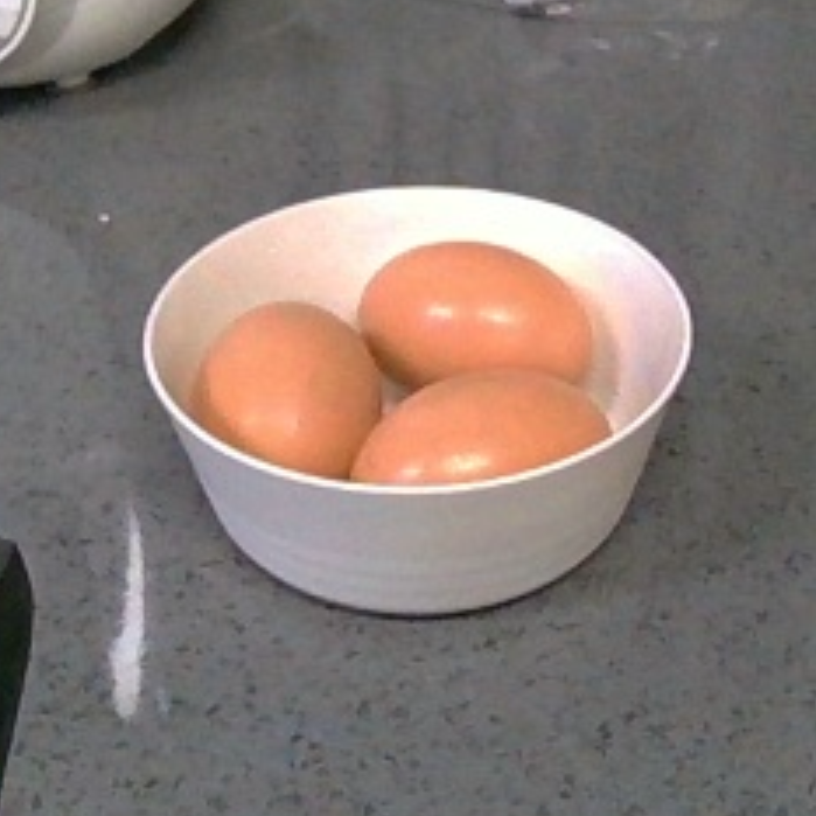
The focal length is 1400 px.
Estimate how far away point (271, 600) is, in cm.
29.8
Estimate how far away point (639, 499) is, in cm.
32.5
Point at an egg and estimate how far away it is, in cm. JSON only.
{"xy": [495, 422], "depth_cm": 27.9}
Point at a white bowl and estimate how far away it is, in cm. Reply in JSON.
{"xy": [355, 544], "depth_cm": 27.3}
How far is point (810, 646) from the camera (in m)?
0.284
